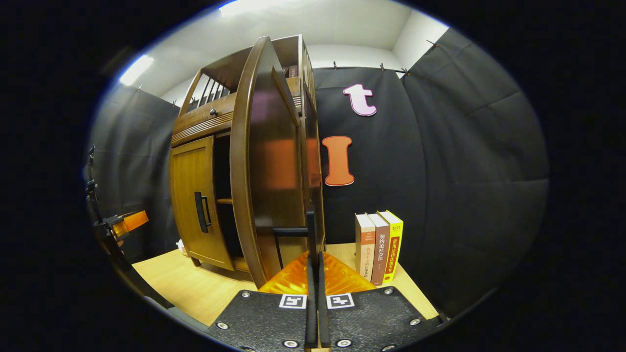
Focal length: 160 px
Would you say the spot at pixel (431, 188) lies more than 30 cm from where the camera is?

Yep.

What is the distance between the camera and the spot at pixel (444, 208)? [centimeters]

59.8 cm.

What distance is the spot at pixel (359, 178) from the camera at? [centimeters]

79.5 cm.

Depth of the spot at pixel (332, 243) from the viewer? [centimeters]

80.2 cm.

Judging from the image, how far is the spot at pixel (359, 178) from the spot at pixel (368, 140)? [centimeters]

24.7 cm.

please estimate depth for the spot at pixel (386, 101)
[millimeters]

795 mm.

